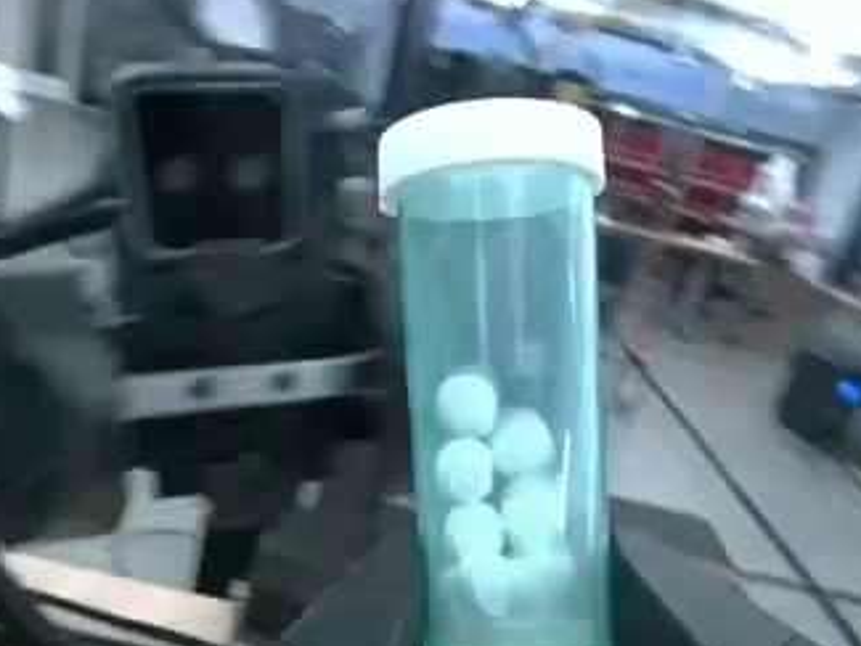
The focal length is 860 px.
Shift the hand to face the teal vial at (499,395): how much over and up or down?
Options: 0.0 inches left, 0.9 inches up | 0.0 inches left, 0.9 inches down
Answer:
0.0 inches left, 0.9 inches up
